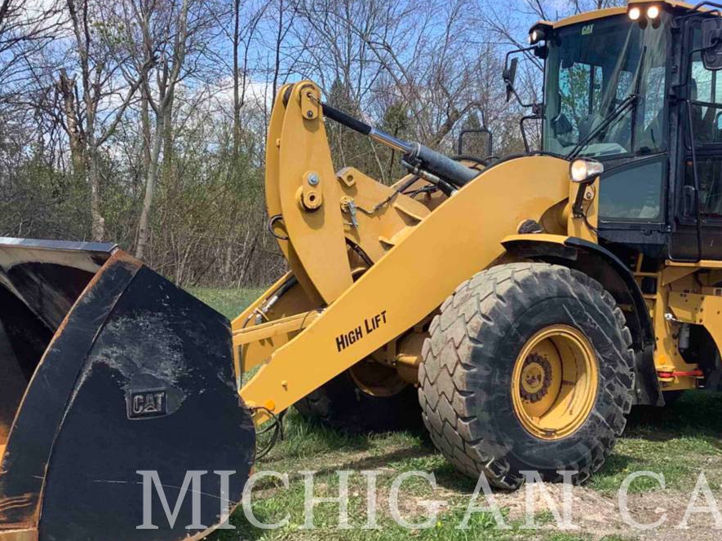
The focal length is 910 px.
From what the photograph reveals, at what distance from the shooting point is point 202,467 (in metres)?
3.77

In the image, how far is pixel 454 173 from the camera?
5.62 m

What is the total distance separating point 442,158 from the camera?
5.62 meters

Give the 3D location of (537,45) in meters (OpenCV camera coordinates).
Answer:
(1.30, -1.67, 6.63)

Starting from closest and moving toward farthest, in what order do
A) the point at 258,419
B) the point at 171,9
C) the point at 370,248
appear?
the point at 258,419
the point at 370,248
the point at 171,9

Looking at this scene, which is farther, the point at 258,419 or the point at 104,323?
the point at 258,419

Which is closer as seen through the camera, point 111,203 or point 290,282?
point 290,282

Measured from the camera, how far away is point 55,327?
488 cm

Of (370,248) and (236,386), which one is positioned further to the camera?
(370,248)

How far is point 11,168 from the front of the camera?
16567 mm

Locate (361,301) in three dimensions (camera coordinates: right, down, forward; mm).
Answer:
(7, 159, 4728)

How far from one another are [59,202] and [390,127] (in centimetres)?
714

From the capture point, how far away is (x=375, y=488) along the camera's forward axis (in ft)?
16.1

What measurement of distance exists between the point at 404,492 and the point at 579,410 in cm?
109

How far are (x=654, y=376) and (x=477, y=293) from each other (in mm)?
1608

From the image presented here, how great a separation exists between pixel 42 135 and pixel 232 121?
4.01 metres

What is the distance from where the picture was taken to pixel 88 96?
17.9 m

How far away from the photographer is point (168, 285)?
3.79 meters

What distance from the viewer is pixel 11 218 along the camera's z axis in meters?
16.4

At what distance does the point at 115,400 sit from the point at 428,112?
18260mm

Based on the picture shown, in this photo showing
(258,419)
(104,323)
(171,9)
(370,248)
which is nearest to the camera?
(104,323)

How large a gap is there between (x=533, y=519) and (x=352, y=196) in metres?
2.16

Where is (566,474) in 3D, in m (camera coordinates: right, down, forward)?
(1.12, 1.12, 4.89)
